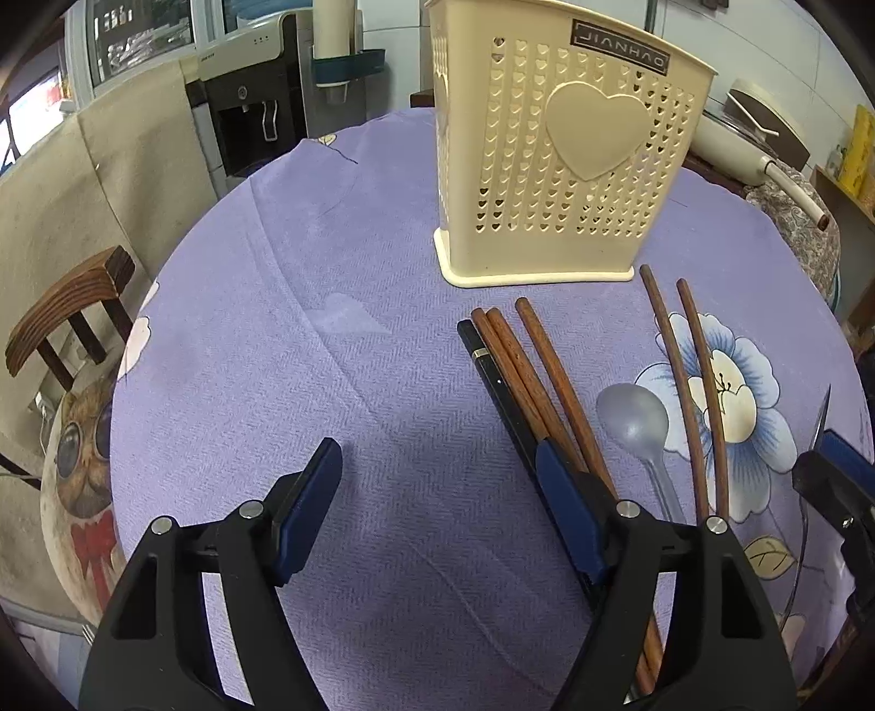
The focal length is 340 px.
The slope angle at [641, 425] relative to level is 1°.
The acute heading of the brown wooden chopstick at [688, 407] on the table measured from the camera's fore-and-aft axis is 16°.
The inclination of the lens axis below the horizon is 55°.
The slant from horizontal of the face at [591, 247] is 89°.
